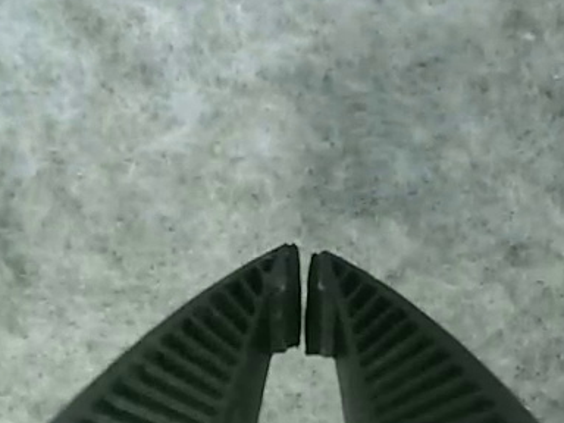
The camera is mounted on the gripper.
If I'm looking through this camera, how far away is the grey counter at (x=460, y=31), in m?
Somewhere near 0.125 meters.
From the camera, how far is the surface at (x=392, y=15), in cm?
I'd estimate 12.6 centimeters.
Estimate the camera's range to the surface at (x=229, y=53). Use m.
0.131 meters or so.
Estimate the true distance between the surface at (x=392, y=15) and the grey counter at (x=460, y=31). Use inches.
Approximately 0.5 inches.
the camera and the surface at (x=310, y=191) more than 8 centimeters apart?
yes
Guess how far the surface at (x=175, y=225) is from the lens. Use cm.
Looks like 14.2 centimeters.
